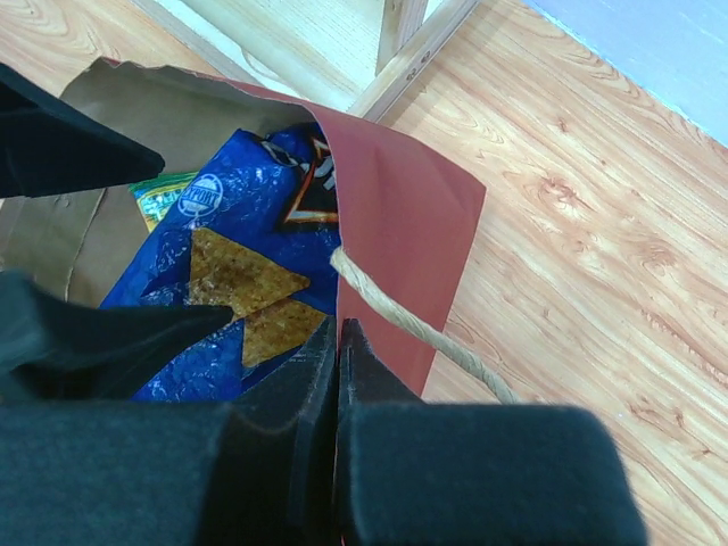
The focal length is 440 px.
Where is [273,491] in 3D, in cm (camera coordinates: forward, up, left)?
(5.1, -2.6, 1.0)

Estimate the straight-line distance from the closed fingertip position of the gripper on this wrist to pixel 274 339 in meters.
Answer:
0.113

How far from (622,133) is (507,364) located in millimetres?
270

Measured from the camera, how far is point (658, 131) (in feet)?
1.503

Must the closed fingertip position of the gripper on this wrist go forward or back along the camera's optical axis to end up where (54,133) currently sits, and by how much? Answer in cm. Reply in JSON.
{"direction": "forward", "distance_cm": 3.5}

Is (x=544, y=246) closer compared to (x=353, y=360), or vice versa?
(x=353, y=360)

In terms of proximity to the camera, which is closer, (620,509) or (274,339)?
(620,509)

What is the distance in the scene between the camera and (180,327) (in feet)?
0.574

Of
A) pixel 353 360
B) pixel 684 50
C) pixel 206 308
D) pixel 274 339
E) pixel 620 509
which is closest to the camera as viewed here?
pixel 620 509

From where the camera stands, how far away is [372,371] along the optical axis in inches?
3.75

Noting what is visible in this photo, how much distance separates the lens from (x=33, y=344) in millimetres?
103

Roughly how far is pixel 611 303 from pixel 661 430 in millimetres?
129

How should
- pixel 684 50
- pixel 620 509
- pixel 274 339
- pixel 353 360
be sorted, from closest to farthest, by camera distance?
pixel 620 509
pixel 353 360
pixel 274 339
pixel 684 50

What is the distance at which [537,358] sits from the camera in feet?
1.395

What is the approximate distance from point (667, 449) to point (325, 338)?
1.484 ft

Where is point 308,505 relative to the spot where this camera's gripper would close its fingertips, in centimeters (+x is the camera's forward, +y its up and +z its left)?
(-8.6, -1.4, 0.1)

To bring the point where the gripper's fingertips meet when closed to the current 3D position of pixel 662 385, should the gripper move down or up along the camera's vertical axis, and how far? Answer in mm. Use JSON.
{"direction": "down", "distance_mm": 92}

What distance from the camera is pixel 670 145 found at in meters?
0.457

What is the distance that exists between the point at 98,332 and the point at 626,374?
1.491 ft

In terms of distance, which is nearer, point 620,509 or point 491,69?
point 620,509

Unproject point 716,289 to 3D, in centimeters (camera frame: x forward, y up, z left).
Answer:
(44.0, -2.0, -35.7)

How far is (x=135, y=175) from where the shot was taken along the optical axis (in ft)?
0.751

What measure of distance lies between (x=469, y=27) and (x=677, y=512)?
0.521m

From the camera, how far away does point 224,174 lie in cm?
24.7

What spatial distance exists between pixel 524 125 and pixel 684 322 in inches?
9.95

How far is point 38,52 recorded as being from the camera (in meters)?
0.444

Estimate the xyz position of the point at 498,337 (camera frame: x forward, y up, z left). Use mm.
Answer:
(427, -65, -133)
